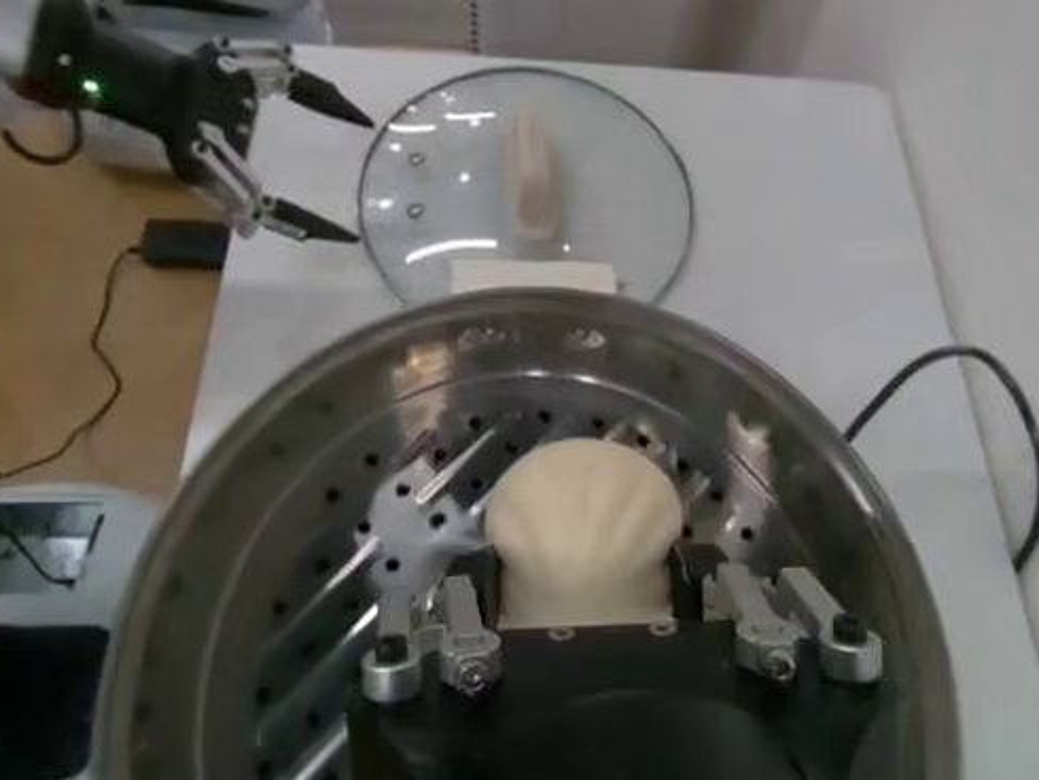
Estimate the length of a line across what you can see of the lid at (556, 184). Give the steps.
True size ~ 27.5 cm
Opposite edges: (361, 186), (687, 183)
Apparent size = sqrt((687 - 361)**2 + (186 - 183)**2) = 326 px
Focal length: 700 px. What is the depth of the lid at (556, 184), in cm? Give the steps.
Depth = focal length * true size / apparent size = 700 * 27.5 / 326 = 59.0 cm
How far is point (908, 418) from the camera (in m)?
0.543
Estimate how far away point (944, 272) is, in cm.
58.8
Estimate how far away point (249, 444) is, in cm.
27.3
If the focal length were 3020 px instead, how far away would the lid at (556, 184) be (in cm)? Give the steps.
Depth = focal length * true size / apparent size = 3020 * 27.5 / 326 = 254.8 cm
